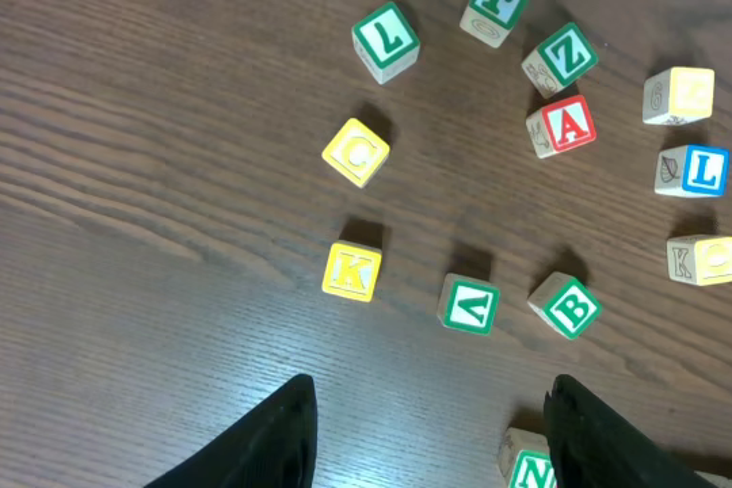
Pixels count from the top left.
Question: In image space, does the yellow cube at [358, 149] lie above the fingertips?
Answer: Yes.

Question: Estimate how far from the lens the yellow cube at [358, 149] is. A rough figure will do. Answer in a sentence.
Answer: It's about 26 cm away.

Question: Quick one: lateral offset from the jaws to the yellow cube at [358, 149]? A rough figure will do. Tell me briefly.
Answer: 4 cm left.

